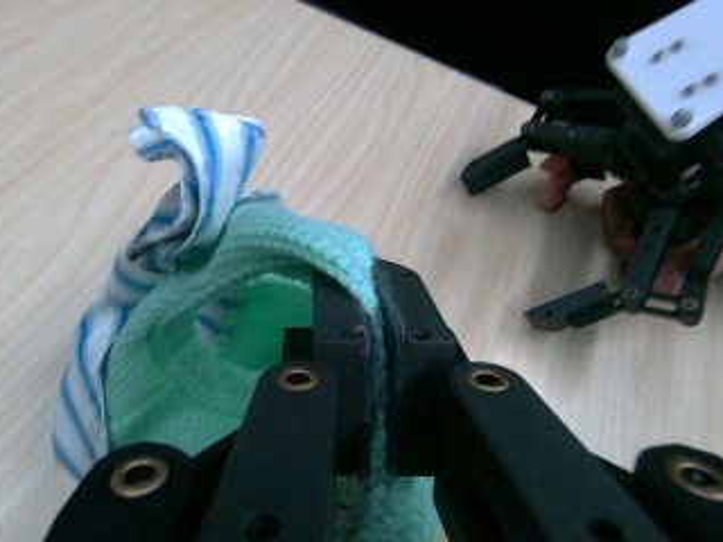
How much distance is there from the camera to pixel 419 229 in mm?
292

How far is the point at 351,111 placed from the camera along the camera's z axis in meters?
0.337

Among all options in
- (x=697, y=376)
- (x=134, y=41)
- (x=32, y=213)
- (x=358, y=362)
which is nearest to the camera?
(x=358, y=362)

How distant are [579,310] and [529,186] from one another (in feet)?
0.396

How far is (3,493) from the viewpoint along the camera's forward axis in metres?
0.166

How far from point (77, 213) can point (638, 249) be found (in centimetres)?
27.5

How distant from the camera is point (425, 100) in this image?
363 mm

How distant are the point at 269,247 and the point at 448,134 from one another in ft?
0.891

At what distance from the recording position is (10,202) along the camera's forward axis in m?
0.233

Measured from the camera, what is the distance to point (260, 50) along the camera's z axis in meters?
0.351

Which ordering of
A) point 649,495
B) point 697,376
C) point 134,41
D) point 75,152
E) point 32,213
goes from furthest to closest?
point 134,41 → point 697,376 → point 75,152 → point 32,213 → point 649,495

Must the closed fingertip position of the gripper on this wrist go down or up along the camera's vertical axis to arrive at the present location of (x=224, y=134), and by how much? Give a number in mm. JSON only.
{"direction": "up", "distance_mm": 37}

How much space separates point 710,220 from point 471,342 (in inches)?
4.76

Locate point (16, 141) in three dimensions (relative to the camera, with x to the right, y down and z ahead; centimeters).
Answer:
(-19.1, -7.2, 25.5)

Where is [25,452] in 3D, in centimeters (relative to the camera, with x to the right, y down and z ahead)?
(-12.8, 6.9, 17.5)

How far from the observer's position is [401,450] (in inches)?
3.18

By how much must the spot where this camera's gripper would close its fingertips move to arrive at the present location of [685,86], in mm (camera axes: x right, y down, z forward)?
(124, -78, 84)

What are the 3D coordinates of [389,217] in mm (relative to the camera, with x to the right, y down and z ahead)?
(16, -31, 292)

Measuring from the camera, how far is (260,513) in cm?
4.8

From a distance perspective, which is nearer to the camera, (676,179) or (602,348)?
(676,179)

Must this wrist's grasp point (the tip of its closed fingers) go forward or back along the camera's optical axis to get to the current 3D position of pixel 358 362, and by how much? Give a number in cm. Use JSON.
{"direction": "back", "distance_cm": 3.5}

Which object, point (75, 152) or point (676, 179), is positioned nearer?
point (676, 179)

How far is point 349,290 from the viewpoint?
0.312ft

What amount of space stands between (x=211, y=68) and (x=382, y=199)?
6.02 inches

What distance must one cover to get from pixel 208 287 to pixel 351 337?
55mm

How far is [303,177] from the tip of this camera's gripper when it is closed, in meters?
0.193

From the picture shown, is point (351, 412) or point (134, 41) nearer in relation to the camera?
point (351, 412)
